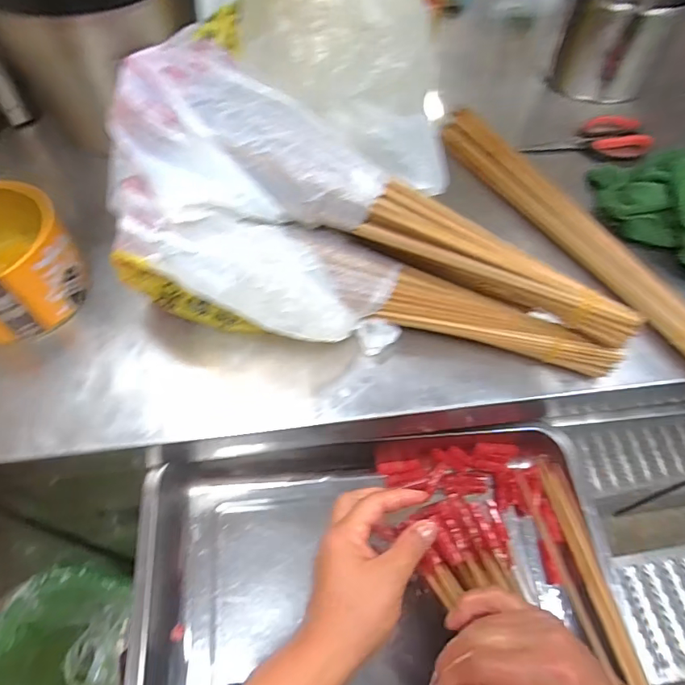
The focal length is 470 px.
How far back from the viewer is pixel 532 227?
505 mm

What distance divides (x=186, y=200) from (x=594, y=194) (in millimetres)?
441

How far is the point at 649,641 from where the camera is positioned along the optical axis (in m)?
0.996

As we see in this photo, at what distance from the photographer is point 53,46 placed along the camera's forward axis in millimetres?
496

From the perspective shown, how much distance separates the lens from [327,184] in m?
0.350

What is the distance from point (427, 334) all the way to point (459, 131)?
28.5cm

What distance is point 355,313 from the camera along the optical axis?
1.269 ft

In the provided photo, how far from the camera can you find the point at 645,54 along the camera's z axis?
61.2 centimetres

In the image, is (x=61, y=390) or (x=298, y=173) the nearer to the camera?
(x=298, y=173)

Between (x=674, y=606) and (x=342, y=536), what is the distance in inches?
45.19

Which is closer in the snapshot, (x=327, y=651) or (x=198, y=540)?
(x=327, y=651)

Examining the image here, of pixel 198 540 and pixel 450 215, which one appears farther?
pixel 198 540

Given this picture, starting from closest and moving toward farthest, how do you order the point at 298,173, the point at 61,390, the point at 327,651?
the point at 327,651
the point at 298,173
the point at 61,390

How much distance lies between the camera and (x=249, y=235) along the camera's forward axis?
0.331m

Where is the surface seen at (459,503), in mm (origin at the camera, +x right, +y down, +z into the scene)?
(96, 133, 378)

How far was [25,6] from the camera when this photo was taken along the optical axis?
45.8 cm

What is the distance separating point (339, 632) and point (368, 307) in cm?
23.3

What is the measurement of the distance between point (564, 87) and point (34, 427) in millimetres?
736

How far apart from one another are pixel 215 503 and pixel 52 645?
0.605m

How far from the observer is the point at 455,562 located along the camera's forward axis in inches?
13.10

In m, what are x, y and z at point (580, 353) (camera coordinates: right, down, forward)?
(0.192, 0.010, 0.381)

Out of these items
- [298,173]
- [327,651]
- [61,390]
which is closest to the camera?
[327,651]

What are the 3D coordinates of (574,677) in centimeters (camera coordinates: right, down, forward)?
(12.6, 18.2, 24.3)
